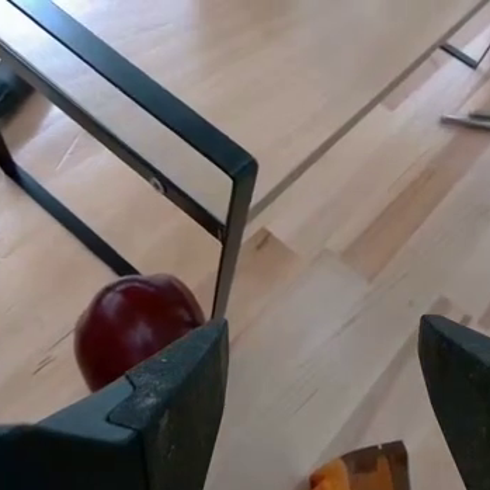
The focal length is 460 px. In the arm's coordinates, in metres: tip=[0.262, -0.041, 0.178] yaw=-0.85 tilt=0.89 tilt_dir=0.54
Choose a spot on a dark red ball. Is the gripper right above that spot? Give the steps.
Dark red ball: at (136, 322)
Where the gripper would land: (231, 442)
Offset right in the picture ≈ -0.057 m
Offset up in the picture ≈ 0.047 m
Picture right, in the arm's axes = (cos(yaw), sin(yaw)) = (cos(-0.85), sin(-0.85)) = (0.660, -0.751)
Picture up, in the arm's axes = (-sin(yaw), cos(yaw)) = (0.751, 0.660)
Move = offset right × picture right + offset up × picture up = -0.057 × (0.660, -0.751) + 0.047 × (0.751, 0.660) = (-0.002, 0.074) m
Goal = tip + move = (0.262, -0.041) + (-0.002, 0.074) = (0.260, 0.033) m
Distance to move = √((-0.002)² + 0.074²) = 0.074 m
Lined up (within 0.02 m)? 0.074 ≥ 0.02, so no
